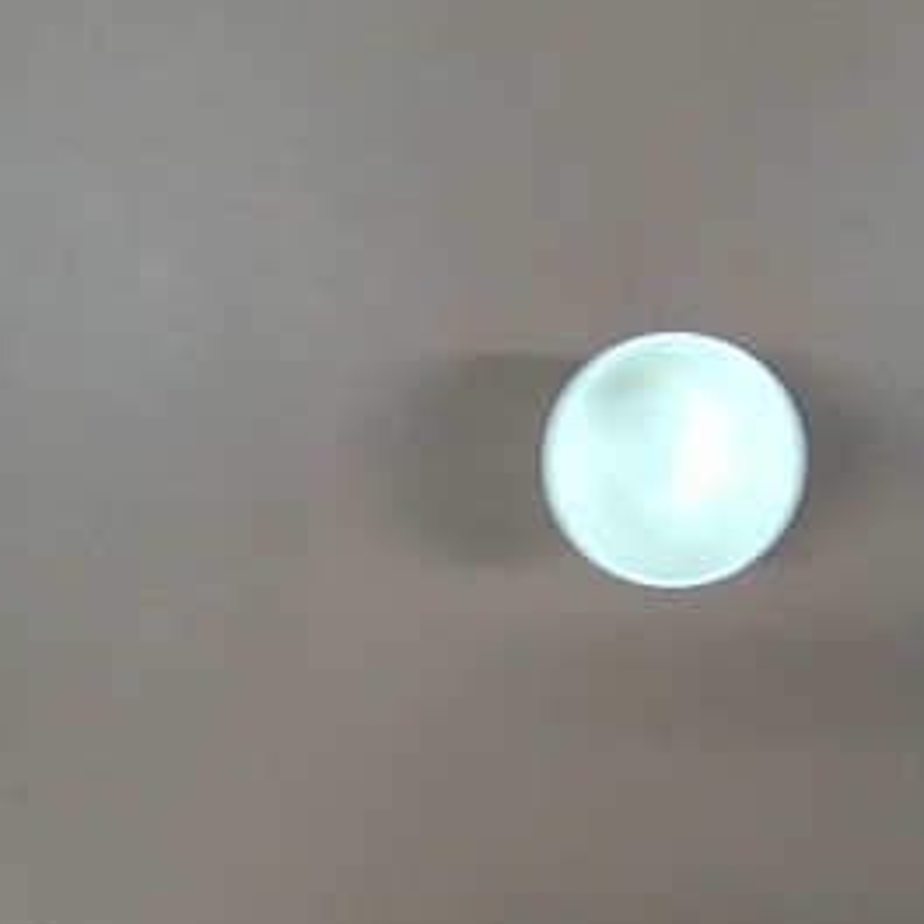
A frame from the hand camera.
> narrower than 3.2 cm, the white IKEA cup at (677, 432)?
no
